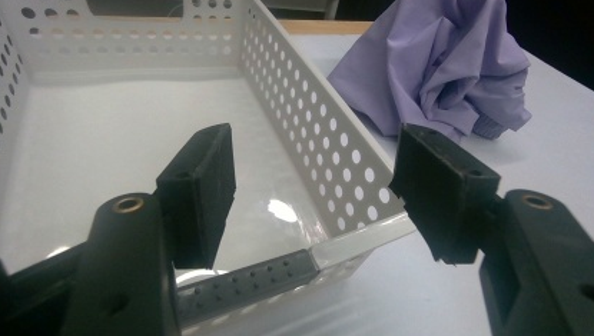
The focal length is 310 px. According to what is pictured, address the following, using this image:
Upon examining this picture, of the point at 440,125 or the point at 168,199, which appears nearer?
the point at 168,199

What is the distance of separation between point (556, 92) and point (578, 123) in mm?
90

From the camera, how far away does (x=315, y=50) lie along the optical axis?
1.421ft

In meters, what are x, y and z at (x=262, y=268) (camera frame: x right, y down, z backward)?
(-0.012, 0.036, -0.111)

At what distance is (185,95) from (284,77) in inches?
4.33

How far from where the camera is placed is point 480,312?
0.210 meters

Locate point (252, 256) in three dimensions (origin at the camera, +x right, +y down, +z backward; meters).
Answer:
(-0.029, 0.059, -0.206)

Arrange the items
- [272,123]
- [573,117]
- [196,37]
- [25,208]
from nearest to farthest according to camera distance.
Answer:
[25,208] → [272,123] → [196,37] → [573,117]

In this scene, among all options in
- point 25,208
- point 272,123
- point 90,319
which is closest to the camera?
point 90,319

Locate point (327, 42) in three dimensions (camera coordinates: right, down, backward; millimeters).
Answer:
(45, -188, -462)

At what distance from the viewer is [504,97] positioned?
1.010ft

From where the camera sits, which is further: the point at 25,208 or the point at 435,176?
the point at 25,208

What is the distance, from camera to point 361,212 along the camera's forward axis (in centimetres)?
18.6

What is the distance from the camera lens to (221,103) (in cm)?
30.7

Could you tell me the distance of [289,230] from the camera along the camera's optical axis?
0.730 ft

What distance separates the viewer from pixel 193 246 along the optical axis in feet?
0.262

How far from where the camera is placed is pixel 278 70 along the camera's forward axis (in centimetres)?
26.5

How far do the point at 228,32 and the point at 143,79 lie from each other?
9.8cm

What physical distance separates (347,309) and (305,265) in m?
0.099

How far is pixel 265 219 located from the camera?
226 mm

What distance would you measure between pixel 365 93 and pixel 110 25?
0.252 m

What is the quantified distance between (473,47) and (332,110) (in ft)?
0.559

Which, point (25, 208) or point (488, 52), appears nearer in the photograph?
point (25, 208)
